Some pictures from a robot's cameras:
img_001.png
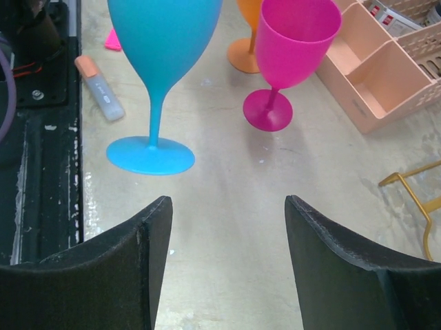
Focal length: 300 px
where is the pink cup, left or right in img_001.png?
right
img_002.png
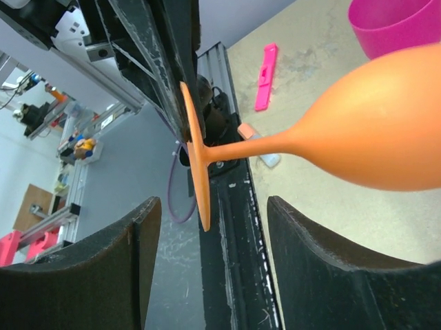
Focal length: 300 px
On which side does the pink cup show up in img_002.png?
right
